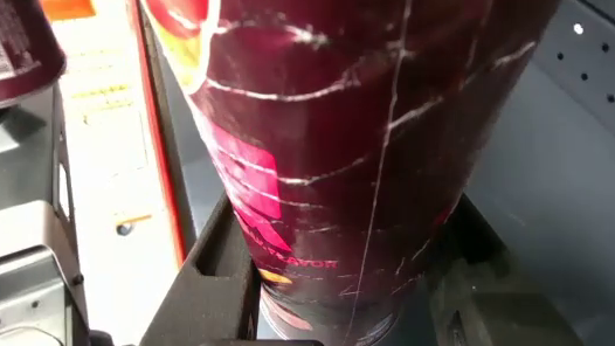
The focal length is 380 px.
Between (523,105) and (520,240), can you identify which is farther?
(523,105)

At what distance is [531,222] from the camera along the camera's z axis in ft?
0.773

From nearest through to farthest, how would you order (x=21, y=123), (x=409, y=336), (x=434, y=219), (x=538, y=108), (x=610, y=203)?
(x=434, y=219)
(x=409, y=336)
(x=610, y=203)
(x=538, y=108)
(x=21, y=123)

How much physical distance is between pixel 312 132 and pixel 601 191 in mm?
280

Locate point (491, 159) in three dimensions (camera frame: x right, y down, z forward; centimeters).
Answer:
(12.8, -0.9, 26.3)

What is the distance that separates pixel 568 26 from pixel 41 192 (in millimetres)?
473

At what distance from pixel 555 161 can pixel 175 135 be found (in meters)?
0.265

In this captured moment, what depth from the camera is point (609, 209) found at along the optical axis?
24.0 cm

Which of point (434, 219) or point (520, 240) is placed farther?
point (520, 240)

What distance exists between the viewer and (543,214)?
239mm

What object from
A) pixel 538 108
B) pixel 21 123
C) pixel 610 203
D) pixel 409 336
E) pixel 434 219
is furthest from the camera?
pixel 21 123

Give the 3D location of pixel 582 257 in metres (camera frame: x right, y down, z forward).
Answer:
(0.163, 0.050, 0.223)

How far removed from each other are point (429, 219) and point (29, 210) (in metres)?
0.395

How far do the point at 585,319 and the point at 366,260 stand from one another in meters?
0.200

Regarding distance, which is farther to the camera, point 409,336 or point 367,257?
point 409,336

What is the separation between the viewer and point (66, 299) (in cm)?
34.0

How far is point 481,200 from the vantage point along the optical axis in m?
0.244

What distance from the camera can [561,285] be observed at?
213 millimetres

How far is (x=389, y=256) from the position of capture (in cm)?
7.5

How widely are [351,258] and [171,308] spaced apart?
0.037 metres

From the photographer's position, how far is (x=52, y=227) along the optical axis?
1.153ft

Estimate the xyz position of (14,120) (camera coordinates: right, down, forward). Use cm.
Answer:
(-31.4, -5.6, 41.2)

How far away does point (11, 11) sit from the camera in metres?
0.204
